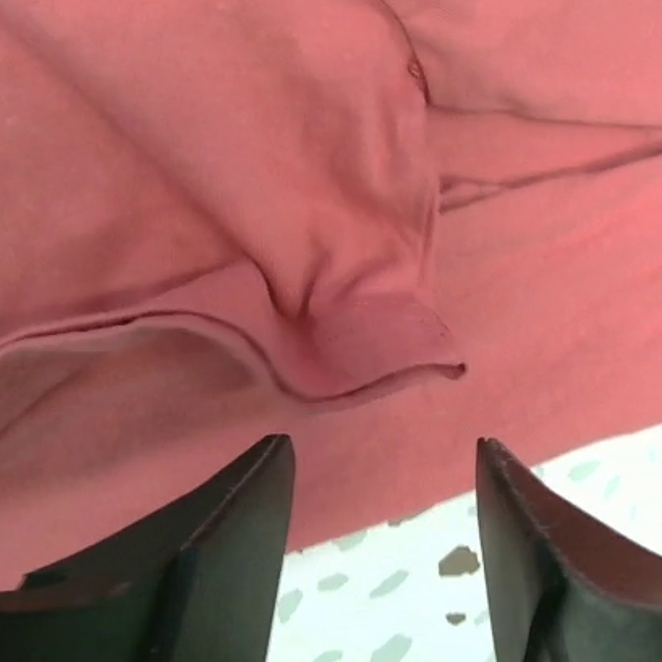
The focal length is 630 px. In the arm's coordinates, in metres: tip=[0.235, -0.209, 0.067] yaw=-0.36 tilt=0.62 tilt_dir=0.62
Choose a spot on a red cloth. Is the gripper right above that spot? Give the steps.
Red cloth: at (173, 167)
Where the gripper would land: (337, 388)
Gap right in the image ~ -0.036 m
Gap up in the image ~ 0.060 m
Image right, in the arm's axes = (cos(yaw), sin(yaw)) = (cos(-0.36), sin(-0.36)) = (0.936, -0.352)
Image up, in the arm's axes = (-sin(yaw), cos(yaw)) = (0.352, 0.936)
Move = gap right * image right + gap up * image up = -0.036 * (0.936, -0.352) + 0.060 * (0.352, 0.936) = (-0.013, 0.069) m
Target = tip + move = (0.235, -0.209) + (-0.013, 0.069) = (0.222, -0.140) m
Distance to move = sqrt((-0.013)**2 + 0.069**2) = 0.070 m
Lined up (within 0.02 m)? 0.070 >= 0.02, so no
